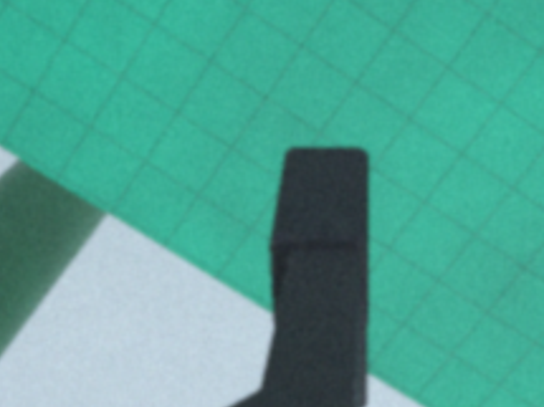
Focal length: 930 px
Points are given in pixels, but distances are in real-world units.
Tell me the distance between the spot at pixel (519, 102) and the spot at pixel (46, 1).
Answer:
12.7 centimetres
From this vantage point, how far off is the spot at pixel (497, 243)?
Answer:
25.8 centimetres
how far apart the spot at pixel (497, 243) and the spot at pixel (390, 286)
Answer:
3.3 centimetres
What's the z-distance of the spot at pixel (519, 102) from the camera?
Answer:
24.1 centimetres
